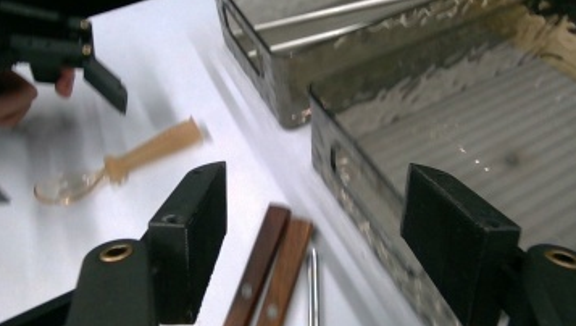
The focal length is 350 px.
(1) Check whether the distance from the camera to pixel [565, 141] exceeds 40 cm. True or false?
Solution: False.
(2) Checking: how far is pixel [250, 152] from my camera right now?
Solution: Around 28.3 cm.
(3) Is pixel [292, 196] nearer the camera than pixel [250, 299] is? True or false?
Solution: False.
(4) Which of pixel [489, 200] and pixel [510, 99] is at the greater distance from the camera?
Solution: Pixel [510, 99].
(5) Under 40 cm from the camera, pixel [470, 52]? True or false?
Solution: True.
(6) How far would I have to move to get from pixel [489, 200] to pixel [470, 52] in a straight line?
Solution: Around 11.4 cm.
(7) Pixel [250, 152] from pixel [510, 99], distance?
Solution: Around 22.1 cm.
